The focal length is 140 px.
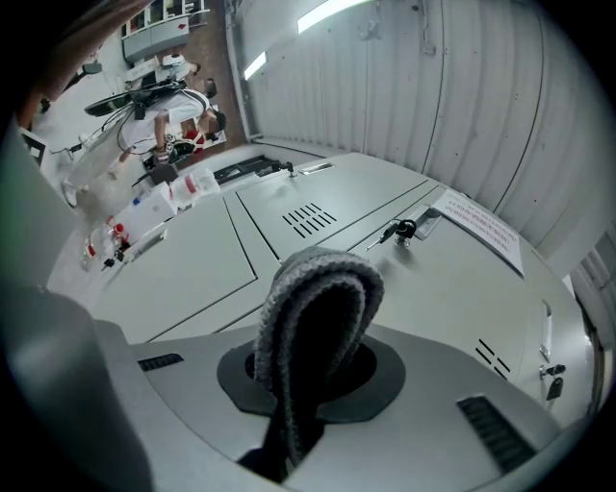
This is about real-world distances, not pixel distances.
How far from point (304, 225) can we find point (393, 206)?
157mm

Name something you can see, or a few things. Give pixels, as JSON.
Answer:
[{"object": "cloth", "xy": [317, 287]}]

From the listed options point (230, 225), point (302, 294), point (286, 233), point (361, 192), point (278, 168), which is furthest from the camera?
point (278, 168)

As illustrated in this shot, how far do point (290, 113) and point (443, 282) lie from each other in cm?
329.6

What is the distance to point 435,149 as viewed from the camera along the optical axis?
34.67 inches

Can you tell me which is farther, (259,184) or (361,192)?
(259,184)

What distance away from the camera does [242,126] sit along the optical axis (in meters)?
3.408

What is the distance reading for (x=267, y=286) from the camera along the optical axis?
14.4cm

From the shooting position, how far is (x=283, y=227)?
0.682ft

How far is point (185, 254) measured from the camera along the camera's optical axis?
18.5 centimetres

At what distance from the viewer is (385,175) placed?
32.2 cm

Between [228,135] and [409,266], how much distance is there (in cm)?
527.2

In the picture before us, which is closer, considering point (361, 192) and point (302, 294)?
point (302, 294)

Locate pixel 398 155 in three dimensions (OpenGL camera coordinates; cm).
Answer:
(86.0, 90.7, -120.6)

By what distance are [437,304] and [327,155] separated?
6.962ft

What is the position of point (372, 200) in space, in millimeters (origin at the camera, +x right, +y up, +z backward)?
(106, 80, -243)

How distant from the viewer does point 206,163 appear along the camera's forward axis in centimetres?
311.3

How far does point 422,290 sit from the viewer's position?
0.413 ft
